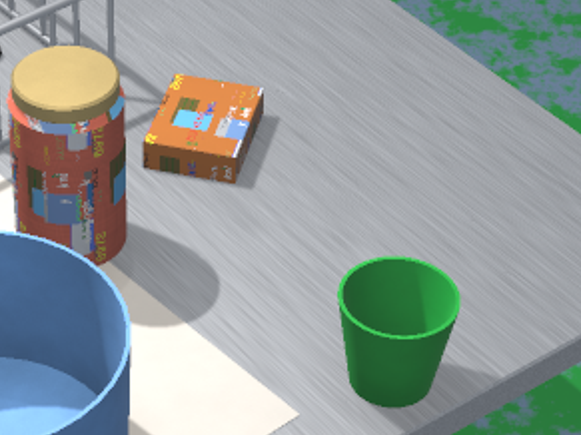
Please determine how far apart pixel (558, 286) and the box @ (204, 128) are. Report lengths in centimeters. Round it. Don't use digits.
Thirty centimetres

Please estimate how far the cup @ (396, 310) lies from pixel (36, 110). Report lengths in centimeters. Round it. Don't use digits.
Twenty-eight centimetres

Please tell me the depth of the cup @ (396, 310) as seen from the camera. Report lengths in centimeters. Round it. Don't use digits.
One hundred thirty-five centimetres

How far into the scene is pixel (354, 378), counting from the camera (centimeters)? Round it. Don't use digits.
One hundred thirty-three centimetres

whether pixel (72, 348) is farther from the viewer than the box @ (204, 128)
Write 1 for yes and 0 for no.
0

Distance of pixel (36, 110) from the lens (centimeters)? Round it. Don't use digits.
One hundred thirty-three centimetres

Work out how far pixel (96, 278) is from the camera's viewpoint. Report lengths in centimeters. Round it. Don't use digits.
One hundred twenty-five centimetres

